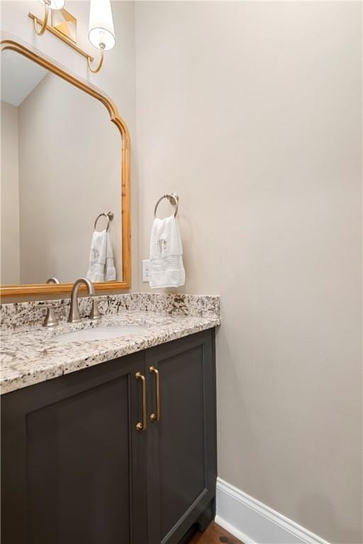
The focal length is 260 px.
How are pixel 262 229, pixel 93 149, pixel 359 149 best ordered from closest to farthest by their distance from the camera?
pixel 359 149, pixel 262 229, pixel 93 149

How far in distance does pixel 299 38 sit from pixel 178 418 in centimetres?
149

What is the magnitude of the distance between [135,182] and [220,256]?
73cm

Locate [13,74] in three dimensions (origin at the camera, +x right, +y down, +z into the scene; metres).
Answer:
(-0.66, -0.78, 1.02)

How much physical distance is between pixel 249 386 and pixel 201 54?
1.57m

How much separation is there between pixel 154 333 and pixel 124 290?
0.64 m

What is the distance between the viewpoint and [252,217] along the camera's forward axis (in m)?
1.10

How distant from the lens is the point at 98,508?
69cm

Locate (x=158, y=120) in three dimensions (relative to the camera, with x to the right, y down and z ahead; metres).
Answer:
(-0.13, -0.84, 1.45)

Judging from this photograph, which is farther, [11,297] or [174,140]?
[174,140]

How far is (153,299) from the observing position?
1.45 m

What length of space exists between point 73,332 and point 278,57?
138cm

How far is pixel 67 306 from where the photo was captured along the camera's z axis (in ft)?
3.79

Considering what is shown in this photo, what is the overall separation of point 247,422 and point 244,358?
27cm

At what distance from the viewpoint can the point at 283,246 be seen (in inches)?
40.2

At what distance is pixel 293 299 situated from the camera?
3.28 ft

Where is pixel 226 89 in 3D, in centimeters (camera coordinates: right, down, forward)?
(20, -83, 118)

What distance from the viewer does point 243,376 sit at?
113cm

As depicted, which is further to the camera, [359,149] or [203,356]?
[203,356]

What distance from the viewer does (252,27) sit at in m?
1.10

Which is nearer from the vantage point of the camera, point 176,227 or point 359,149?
point 359,149

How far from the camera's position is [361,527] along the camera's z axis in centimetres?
86

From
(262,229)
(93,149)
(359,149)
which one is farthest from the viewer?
(93,149)
